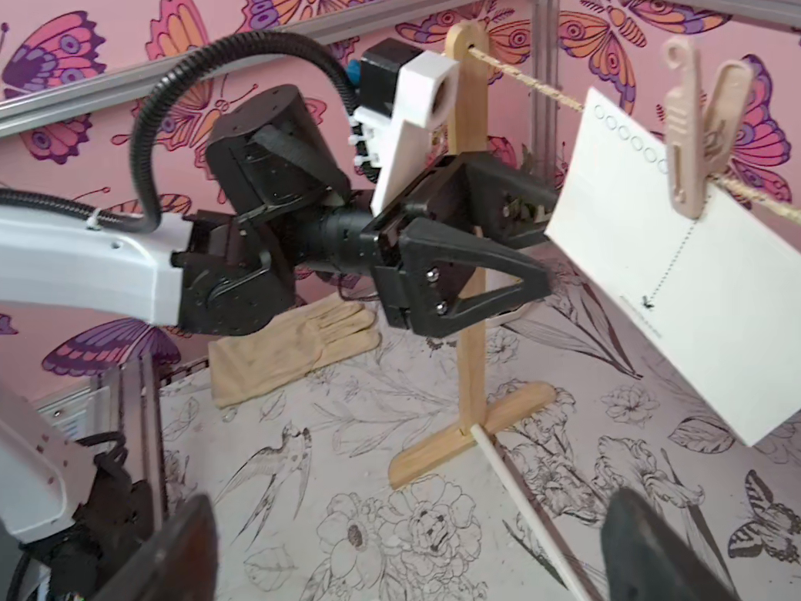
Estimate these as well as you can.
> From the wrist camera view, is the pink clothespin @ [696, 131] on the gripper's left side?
No.
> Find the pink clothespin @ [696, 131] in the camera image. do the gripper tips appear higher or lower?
Lower.
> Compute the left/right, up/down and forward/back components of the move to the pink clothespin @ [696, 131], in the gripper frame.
Right by 10.4 centimeters, up by 3.2 centimeters, forward by 12.4 centimeters.
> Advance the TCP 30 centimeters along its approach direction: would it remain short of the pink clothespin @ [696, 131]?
No.
